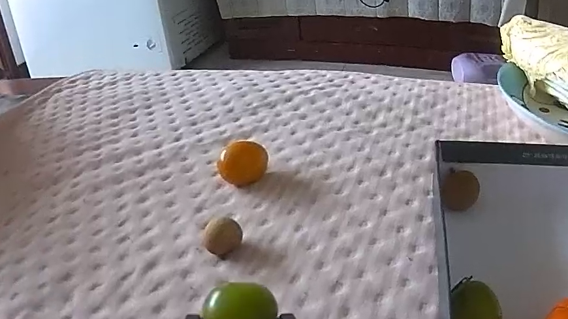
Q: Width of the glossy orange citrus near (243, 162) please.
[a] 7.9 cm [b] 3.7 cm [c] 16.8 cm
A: b
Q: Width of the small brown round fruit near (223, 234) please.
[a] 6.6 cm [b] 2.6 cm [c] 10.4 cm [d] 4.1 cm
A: b
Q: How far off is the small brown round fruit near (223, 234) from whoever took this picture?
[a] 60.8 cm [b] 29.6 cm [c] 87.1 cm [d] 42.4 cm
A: b
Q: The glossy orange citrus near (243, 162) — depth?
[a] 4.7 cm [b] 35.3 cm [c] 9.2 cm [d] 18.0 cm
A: b
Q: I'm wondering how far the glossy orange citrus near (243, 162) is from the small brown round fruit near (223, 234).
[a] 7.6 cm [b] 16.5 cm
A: a
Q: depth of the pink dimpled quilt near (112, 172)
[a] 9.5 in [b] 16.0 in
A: b
